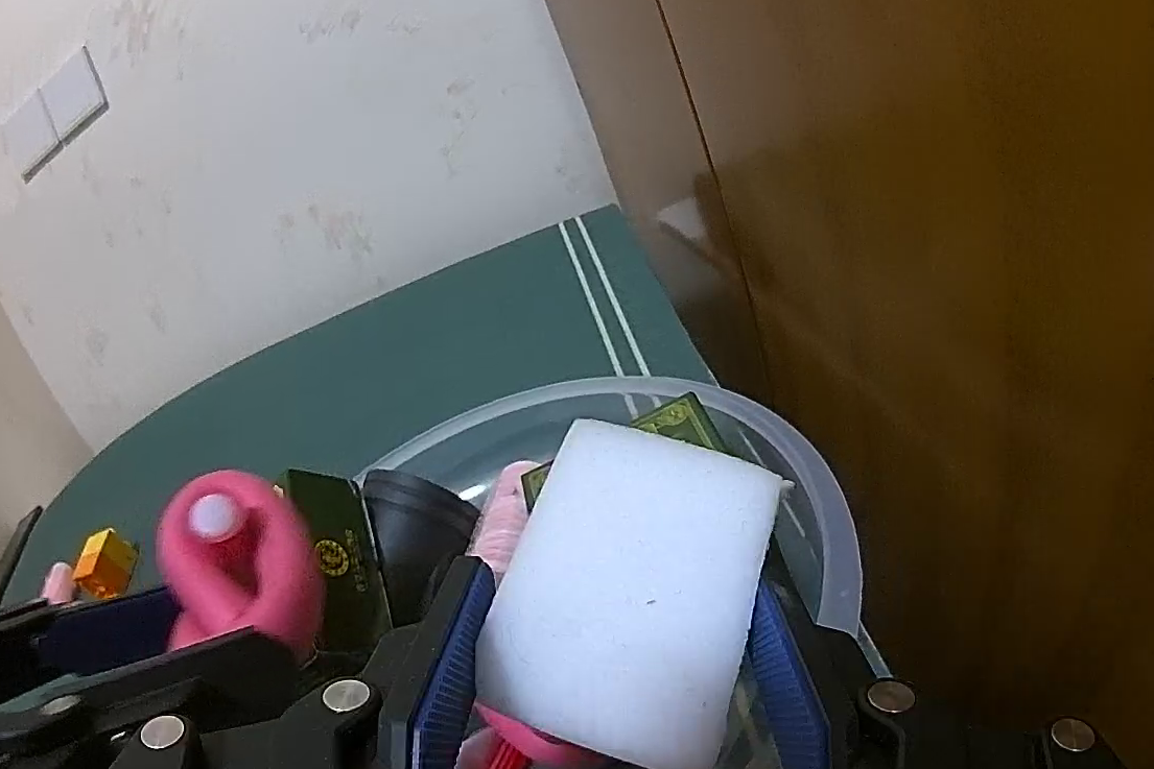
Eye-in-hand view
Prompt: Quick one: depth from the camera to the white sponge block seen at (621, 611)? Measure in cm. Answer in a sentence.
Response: From the lens, the white sponge block seen at (621, 611) is about 10.2 centimeters away.

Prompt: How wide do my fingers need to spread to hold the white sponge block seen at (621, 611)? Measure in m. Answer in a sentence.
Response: The white sponge block seen at (621, 611) measures 0.042 meters across.

